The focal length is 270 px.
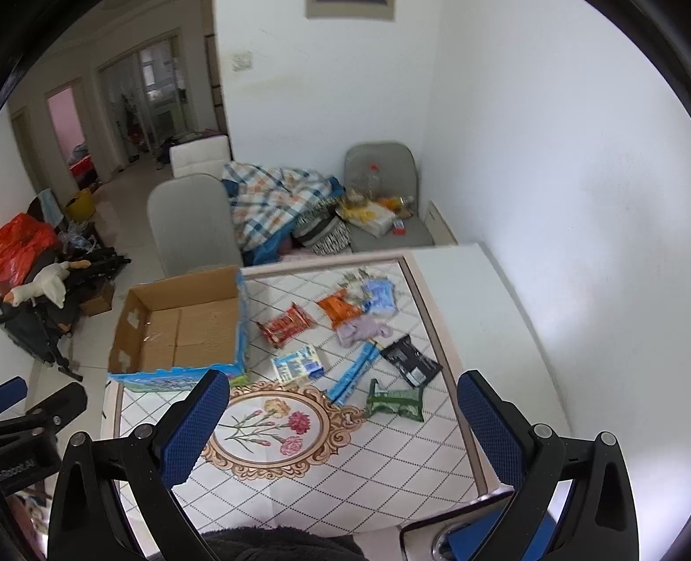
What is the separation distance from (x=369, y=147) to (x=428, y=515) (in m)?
1.40

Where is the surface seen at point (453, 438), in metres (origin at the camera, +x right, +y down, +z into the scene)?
(0.216, 0.310, 0.444)

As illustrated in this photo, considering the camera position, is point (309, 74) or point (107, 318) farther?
point (107, 318)

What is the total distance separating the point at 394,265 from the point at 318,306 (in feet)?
0.80

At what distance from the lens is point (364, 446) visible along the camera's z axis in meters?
0.44

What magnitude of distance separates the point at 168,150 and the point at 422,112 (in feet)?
11.54

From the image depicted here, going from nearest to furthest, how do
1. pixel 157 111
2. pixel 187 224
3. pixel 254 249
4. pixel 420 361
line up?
pixel 420 361, pixel 187 224, pixel 254 249, pixel 157 111

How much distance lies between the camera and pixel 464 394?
0.10 m

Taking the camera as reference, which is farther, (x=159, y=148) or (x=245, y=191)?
(x=159, y=148)

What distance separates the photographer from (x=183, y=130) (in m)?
3.17

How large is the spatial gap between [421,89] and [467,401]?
137.7cm

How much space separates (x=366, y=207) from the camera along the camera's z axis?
1.26 meters

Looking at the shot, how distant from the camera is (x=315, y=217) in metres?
1.21

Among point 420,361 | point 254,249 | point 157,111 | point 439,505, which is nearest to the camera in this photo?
point 439,505

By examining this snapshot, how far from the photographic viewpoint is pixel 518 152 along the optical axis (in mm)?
605

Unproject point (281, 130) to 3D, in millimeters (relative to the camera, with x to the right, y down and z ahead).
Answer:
(-302, -718, 1135)

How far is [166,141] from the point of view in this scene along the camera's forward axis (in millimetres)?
2962

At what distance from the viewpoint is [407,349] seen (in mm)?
554

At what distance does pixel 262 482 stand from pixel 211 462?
0.11m

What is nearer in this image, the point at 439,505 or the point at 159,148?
the point at 439,505

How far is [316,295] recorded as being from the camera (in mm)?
670

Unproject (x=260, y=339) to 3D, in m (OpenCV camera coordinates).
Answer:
(-0.192, 0.131, 0.584)

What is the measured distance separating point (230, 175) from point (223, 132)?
2.82 meters
